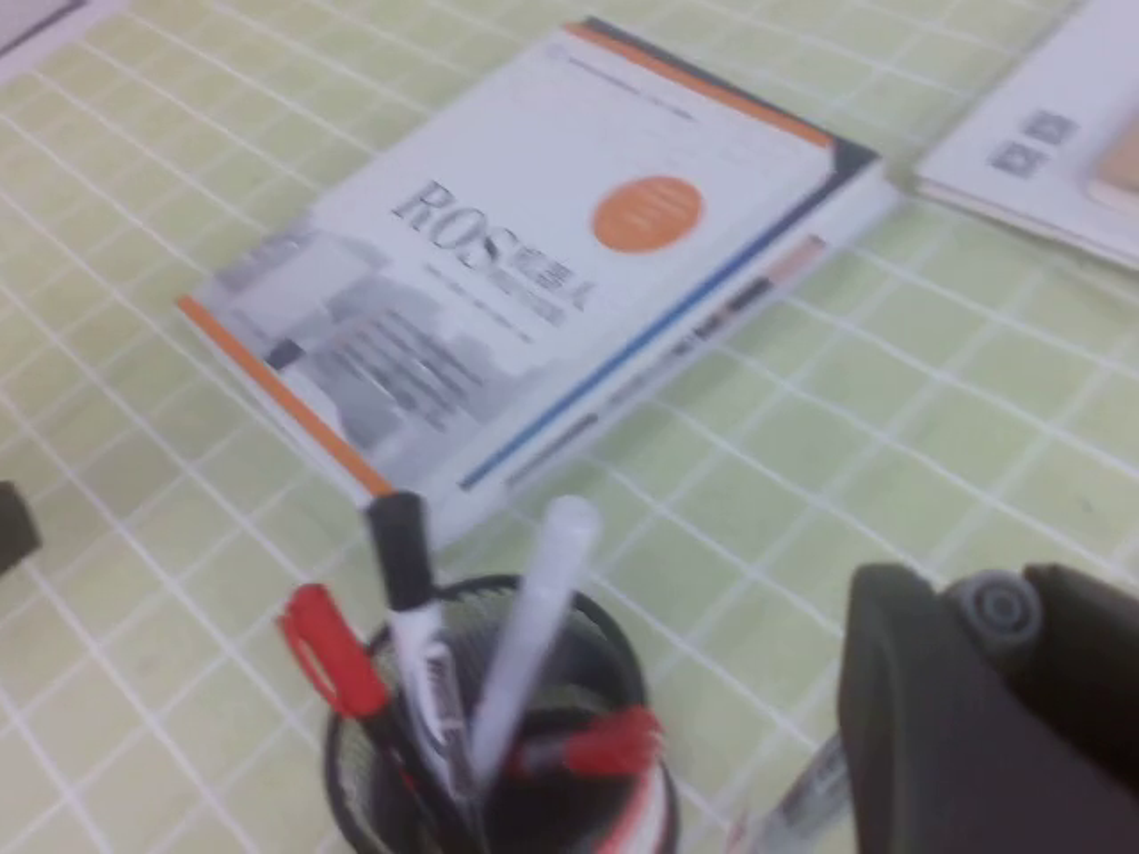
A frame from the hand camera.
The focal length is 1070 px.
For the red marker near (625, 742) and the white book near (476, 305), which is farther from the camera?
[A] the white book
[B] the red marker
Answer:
A
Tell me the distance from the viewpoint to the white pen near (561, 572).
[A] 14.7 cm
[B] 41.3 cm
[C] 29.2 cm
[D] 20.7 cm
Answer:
C
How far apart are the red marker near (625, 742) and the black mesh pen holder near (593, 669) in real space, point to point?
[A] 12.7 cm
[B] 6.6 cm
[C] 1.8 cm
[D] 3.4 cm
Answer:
D
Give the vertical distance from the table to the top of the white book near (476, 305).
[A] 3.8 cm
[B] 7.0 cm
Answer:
A
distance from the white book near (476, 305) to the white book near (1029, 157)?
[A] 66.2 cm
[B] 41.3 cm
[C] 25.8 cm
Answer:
C
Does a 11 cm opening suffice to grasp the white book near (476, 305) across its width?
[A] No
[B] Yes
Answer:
A
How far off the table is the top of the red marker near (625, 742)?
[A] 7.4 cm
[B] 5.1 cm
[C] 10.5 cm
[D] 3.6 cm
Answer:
C
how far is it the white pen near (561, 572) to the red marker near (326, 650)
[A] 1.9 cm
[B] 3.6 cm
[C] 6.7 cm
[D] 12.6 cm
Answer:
C
